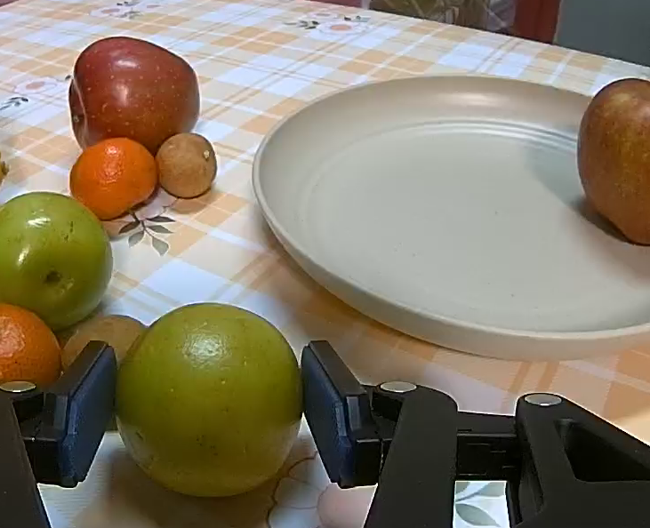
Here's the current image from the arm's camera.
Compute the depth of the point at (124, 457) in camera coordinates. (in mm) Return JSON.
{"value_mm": 169}

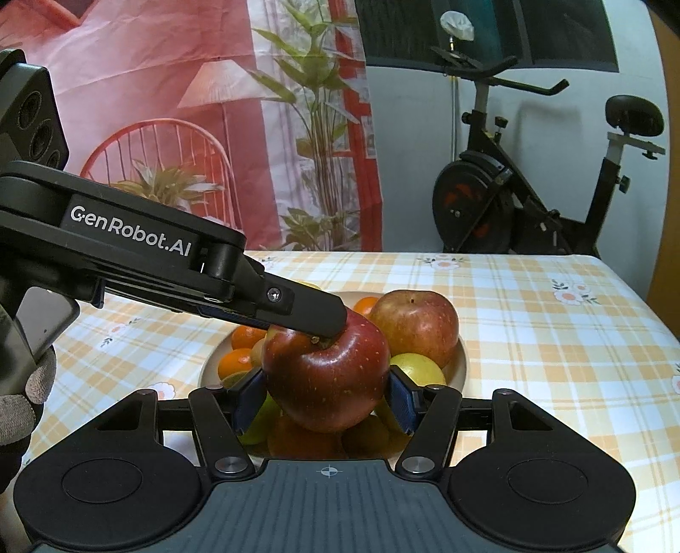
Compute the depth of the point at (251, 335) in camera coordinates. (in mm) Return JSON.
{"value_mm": 246}

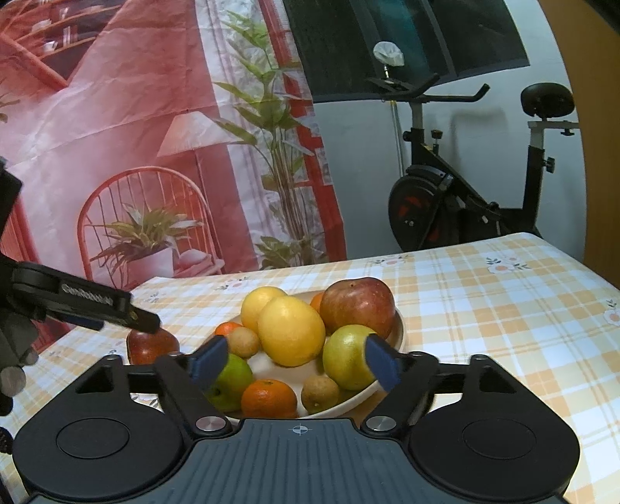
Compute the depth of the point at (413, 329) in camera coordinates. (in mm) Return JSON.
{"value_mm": 254}

